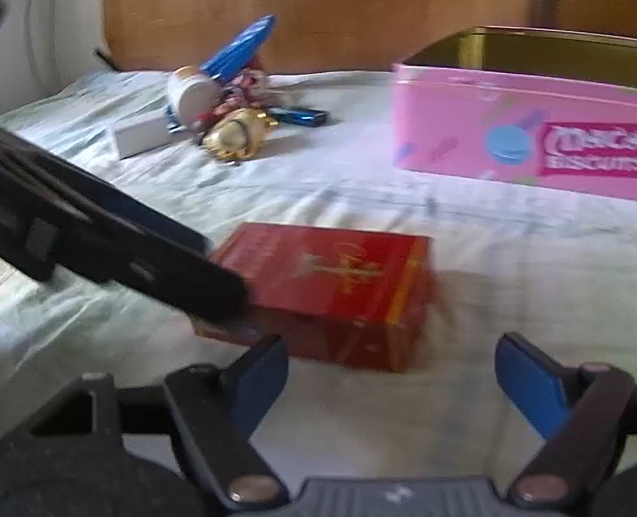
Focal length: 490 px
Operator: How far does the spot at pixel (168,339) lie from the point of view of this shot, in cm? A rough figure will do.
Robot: 19cm
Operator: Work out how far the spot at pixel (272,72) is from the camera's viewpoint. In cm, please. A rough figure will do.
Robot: 66cm
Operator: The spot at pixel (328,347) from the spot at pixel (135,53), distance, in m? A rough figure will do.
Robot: 0.77m
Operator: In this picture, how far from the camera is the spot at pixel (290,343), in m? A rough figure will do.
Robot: 0.17m
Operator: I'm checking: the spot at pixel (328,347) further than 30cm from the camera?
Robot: Nope
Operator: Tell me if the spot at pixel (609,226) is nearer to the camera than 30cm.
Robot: Yep
